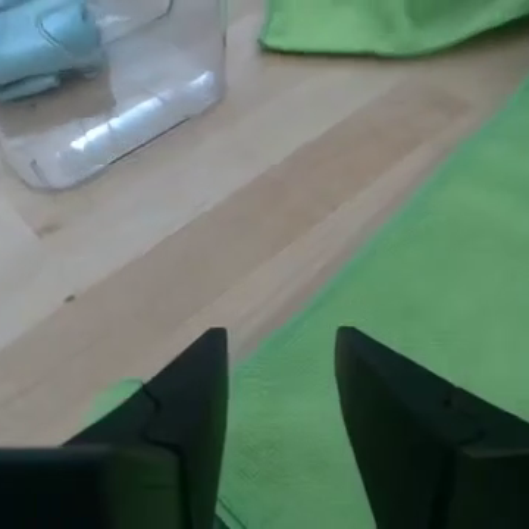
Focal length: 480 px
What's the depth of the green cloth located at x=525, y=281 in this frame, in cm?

Roughly 20.6 centimeters

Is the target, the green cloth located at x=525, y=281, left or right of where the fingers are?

Right

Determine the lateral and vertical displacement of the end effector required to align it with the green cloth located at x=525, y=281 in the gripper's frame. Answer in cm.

Right 11.4 centimeters, then down 2.0 centimeters

